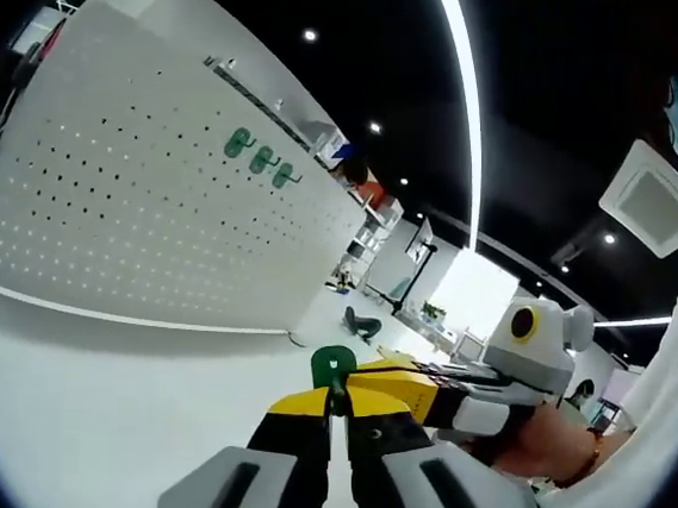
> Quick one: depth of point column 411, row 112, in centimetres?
Point column 411, row 112 sits 279.6 cm from the camera.
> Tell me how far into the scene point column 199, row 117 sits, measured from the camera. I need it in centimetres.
The range from the camera to point column 199, row 117 is 24.6 cm.
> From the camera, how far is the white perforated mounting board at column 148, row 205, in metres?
Measured from the camera, the white perforated mounting board at column 148, row 205 is 0.249 m away.
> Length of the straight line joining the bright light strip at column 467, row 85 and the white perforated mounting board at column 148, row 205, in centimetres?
The straight-line distance between the bright light strip at column 467, row 85 and the white perforated mounting board at column 148, row 205 is 206.5 cm.
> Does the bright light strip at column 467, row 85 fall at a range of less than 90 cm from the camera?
no
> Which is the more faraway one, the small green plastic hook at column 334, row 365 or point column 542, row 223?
Measured from the camera, the farther of the small green plastic hook at column 334, row 365 and point column 542, row 223 is point column 542, row 223.
